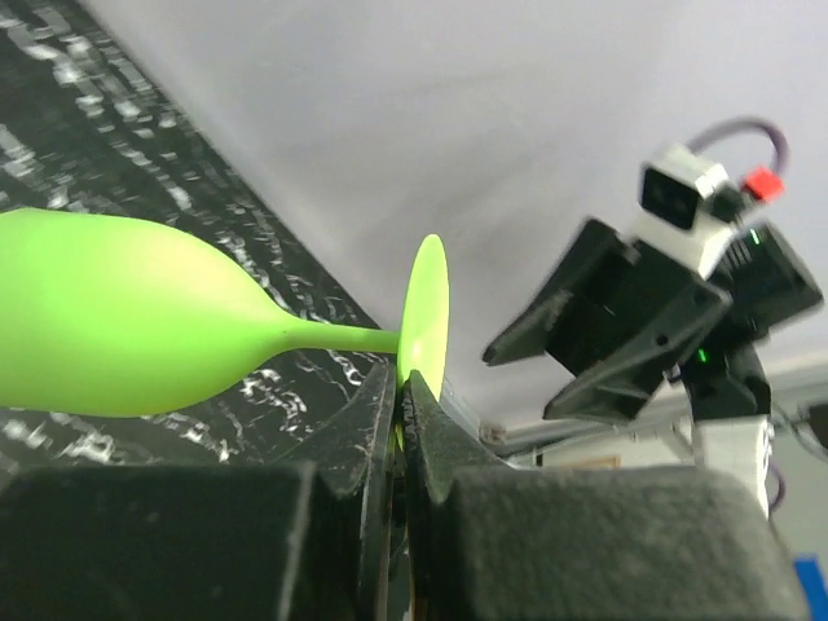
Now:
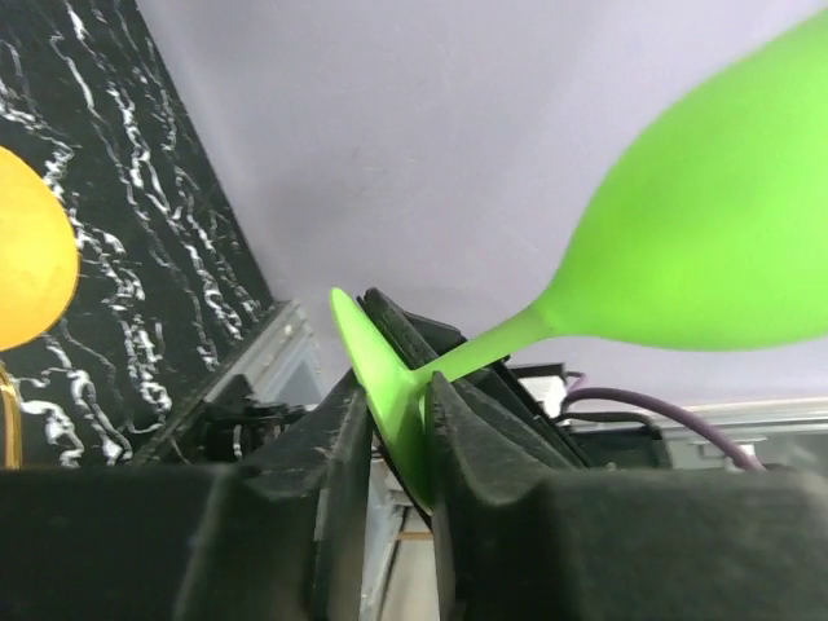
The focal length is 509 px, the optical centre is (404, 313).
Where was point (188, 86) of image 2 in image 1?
[273, 193]
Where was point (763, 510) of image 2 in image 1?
on the gripper
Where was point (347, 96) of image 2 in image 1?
[422, 162]
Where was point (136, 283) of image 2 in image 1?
[297, 400]
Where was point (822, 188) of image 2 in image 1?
out of view
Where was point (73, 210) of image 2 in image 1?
hidden
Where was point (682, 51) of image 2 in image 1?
[774, 27]
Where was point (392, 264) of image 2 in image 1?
[500, 292]
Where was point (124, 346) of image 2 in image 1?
hidden
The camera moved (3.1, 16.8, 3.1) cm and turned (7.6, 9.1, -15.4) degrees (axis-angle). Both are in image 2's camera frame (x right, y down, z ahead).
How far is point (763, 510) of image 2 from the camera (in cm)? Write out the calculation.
In image 1: it moves with the camera, so can't triangulate
Depth ~ 3.1 cm
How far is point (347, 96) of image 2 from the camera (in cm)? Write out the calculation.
In image 1: (422, 162)
Lens distortion: small
Without the rotation = (422, 162) rotated by (-7.6, -9.1, 15.4) degrees = (372, 231)
Parallax in y = 231 - 96 = 135 px
Pixels from centre = 231 - 313 = -82 px
Depth = (focal length * move down - pixels from centre * move ahead) / parallax = (509 * 16.8 - (-82) * 3.1) / 135 = (8551.2 - (-254.2)) / 135 = 8805.4 / 135 = 65.2 cm
